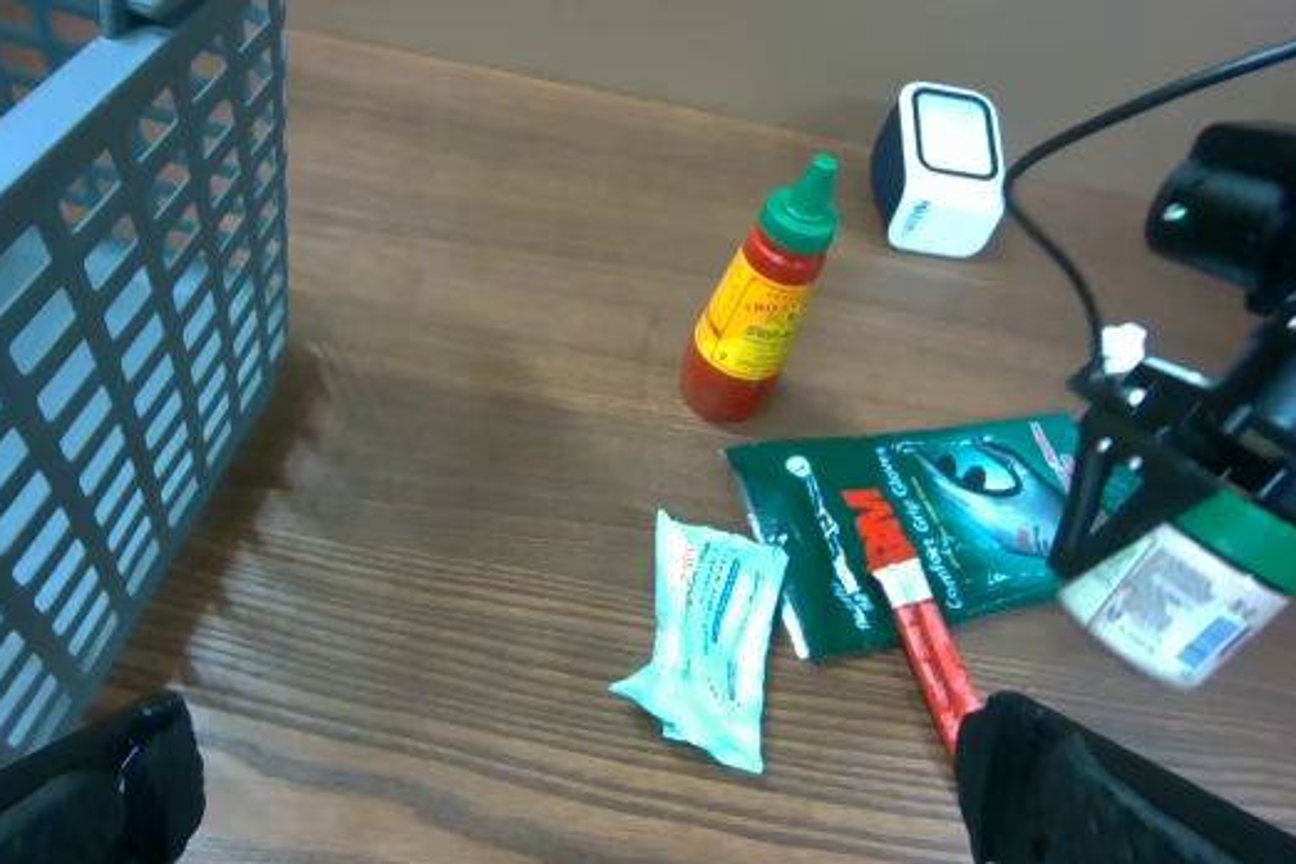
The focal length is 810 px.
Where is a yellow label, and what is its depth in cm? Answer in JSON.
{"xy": [751, 319], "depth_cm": 46.1}
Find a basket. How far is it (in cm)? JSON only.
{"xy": [38, 140], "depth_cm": 18.7}
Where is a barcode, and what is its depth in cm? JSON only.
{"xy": [1225, 629], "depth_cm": 33.2}
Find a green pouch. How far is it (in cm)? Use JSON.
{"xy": [972, 480], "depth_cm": 51.9}
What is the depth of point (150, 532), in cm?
35.6
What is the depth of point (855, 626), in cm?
44.4
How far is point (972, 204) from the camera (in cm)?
63.8
